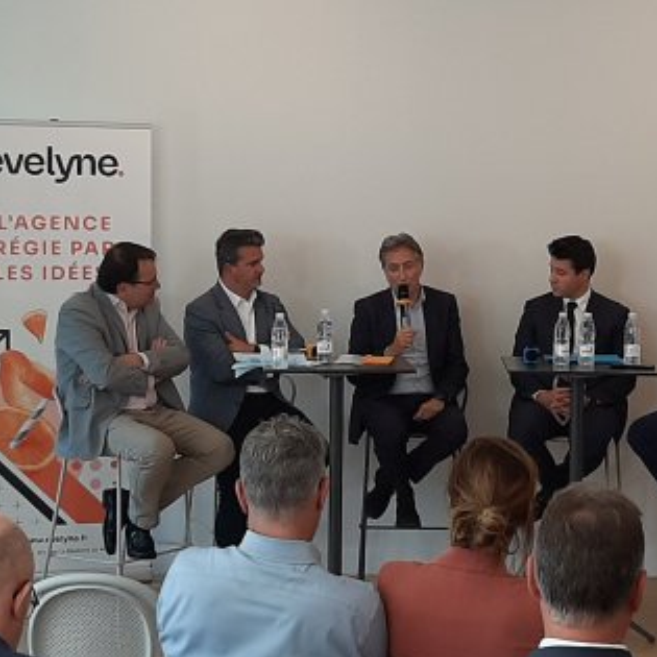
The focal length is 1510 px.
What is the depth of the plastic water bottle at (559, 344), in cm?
677.3
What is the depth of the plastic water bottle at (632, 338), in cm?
674.4
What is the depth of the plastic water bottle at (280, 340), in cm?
666.0
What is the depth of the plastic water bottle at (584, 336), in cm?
685.5
